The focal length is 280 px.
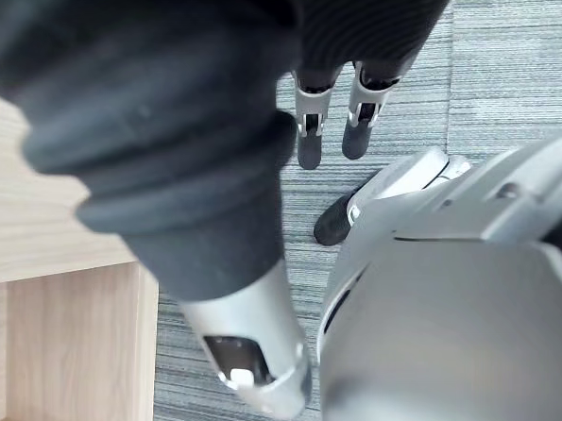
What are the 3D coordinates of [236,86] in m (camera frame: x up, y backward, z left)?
(0.019, -0.045, 0.007)

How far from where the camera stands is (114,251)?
50.5 cm

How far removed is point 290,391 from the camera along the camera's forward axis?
0.08m

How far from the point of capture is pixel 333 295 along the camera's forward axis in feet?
0.45

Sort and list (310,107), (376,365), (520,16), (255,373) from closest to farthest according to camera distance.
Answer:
(255,373), (376,365), (310,107), (520,16)

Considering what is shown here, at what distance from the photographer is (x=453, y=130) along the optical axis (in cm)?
55.1

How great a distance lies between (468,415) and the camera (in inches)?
2.69

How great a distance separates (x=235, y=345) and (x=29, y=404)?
0.89 m

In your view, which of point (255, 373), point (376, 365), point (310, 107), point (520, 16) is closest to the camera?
point (255, 373)

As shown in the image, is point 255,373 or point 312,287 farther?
point 312,287

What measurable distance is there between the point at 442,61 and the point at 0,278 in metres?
0.76

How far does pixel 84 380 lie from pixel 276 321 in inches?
29.60

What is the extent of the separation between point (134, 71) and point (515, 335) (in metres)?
0.10

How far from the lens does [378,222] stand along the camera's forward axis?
0.17 meters

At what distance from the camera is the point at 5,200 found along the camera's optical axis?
12.80 inches

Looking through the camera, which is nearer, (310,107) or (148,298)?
(310,107)

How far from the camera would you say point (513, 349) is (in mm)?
71

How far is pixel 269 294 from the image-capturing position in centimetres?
6.3

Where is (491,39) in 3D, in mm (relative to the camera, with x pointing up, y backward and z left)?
(310, -550, -381)

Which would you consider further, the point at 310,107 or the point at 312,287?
the point at 312,287

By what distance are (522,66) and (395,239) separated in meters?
0.61

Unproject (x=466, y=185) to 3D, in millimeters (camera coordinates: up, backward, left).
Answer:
(11, -130, -80)

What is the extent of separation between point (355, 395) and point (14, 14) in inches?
4.55
